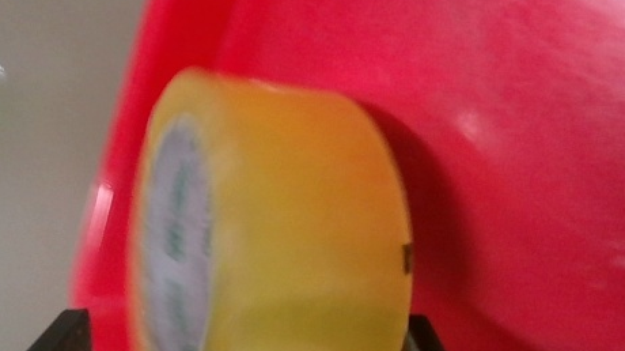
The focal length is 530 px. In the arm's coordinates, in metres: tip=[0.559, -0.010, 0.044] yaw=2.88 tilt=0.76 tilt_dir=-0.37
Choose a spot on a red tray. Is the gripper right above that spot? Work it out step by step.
Red tray: at (499, 10)
Where the gripper would land: (250, 325)
Error right in the image ≈ 0.059 m
Error up in the image ≈ 0.096 m
Image right, in the arm's axes = (cos(yaw), sin(yaw)) = (cos(2.88), sin(2.88)) = (-0.966, 0.259)
Image up, in the arm's axes = (-sin(yaw), cos(yaw)) = (-0.259, -0.966)
Move = error right * image right + error up * image up = 0.059 * (-0.966, 0.259) + 0.096 * (-0.259, -0.966) = (-0.082, -0.077) m
New position = tip + move = (0.559, -0.010) + (-0.082, -0.077) = (0.477, -0.087) m
Length of the move = sqrt((-0.082)^2 + (-0.077)^2) = 0.112 m
Lined up (within 0.02 m)? 0.112 >= 0.02, so no
